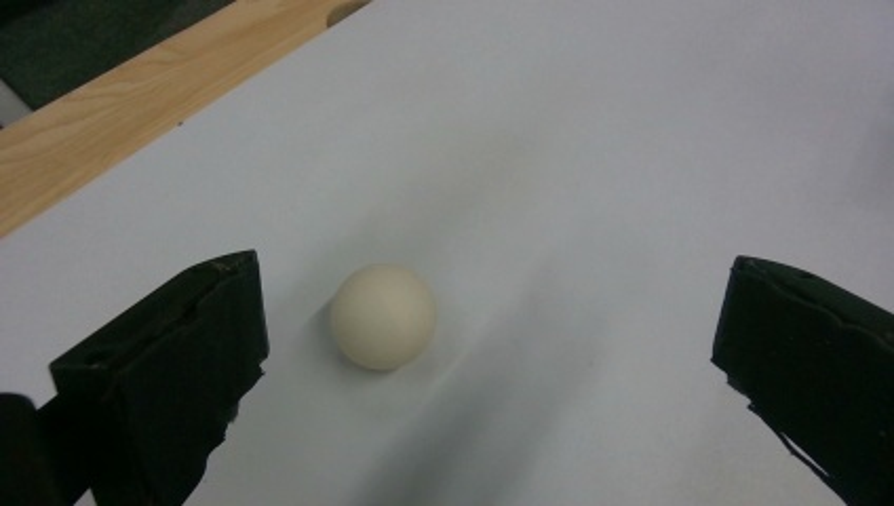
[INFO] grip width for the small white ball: 3.8 centimetres
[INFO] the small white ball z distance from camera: 16.1 centimetres
